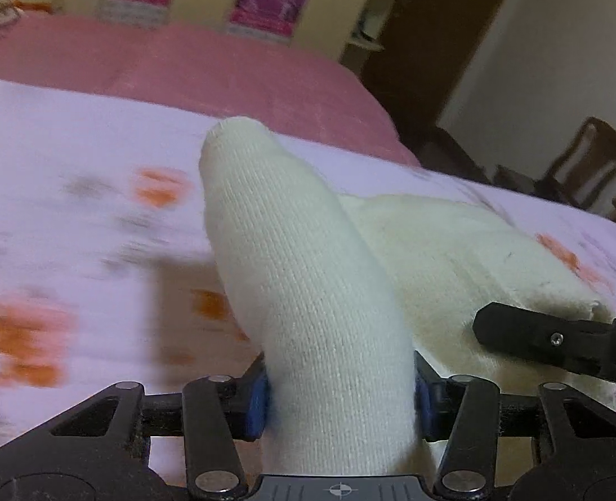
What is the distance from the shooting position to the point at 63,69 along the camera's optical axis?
3.609 feet

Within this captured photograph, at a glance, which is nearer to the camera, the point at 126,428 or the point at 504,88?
the point at 126,428

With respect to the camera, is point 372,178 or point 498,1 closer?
point 372,178

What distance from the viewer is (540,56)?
246.3 cm

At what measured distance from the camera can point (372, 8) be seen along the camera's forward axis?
2577 mm

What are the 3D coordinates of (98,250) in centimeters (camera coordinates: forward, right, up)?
(26.7, -14.5, 0.1)

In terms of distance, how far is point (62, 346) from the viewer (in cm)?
20.5

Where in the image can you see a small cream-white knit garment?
(307, 286)

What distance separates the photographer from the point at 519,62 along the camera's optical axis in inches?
104.70

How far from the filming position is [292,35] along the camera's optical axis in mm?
2281

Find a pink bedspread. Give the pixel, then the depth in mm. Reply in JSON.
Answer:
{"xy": [206, 60], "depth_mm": 1398}

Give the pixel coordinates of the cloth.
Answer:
(470, 252)

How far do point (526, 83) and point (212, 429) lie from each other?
3.228m

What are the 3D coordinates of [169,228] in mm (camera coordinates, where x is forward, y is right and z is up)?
(311, -106, 17)

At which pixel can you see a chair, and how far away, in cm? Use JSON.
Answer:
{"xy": [589, 162], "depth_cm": 202.6}

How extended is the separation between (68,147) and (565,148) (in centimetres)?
271.5

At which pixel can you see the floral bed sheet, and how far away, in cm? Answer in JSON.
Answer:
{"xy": [31, 206], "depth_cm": 27.2}

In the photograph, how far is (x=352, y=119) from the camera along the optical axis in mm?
1403

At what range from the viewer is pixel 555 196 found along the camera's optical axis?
2.154 metres

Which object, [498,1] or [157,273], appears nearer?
[157,273]

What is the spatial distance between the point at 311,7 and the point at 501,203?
2109 mm

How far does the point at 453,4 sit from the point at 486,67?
2.038 feet
